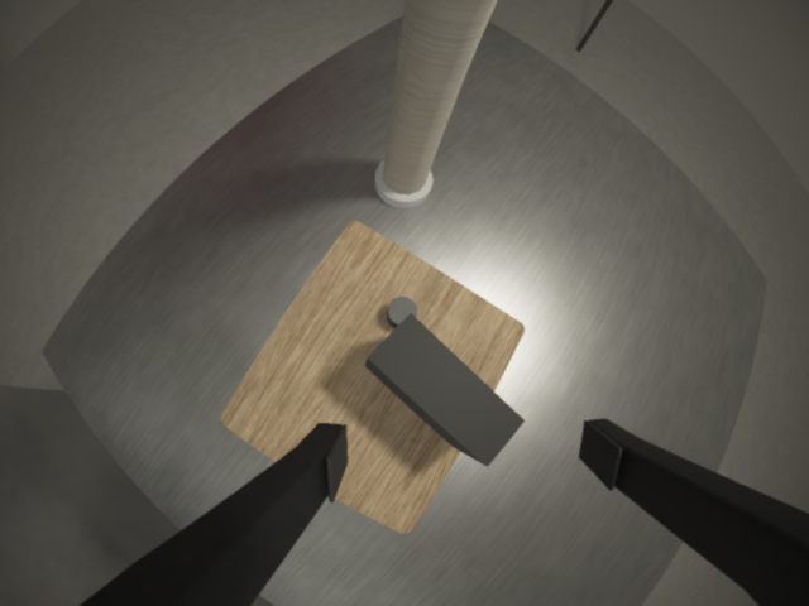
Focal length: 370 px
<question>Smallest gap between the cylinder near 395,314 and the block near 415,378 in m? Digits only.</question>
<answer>0.006</answer>
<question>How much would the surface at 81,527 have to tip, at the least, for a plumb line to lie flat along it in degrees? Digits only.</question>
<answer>0</answer>
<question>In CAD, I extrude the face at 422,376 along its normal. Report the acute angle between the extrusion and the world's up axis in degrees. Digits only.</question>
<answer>0</answer>
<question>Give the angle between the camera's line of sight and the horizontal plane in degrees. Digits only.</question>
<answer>75</answer>
